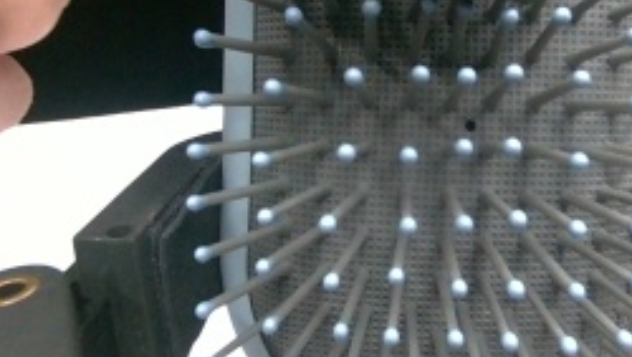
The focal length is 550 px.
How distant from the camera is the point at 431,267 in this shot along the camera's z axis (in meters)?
0.081

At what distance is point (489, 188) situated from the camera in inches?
3.09

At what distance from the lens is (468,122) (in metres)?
0.078

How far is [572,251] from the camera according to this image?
7.8 cm

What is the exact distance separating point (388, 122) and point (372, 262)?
0.068ft

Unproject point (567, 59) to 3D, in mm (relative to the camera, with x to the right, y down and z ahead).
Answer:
(37, -17, 75)

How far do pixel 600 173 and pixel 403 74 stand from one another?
0.109 feet

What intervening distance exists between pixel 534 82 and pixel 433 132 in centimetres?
1.7

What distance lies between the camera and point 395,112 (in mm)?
78

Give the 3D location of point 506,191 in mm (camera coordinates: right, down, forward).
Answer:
(28, 2, 78)

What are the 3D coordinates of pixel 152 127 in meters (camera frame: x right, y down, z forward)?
(-0.123, -0.040, 0.445)

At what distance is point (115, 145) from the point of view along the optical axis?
0.409 metres

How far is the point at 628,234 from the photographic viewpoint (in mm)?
75

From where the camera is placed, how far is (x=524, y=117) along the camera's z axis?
0.077m

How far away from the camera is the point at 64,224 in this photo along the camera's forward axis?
1.061ft
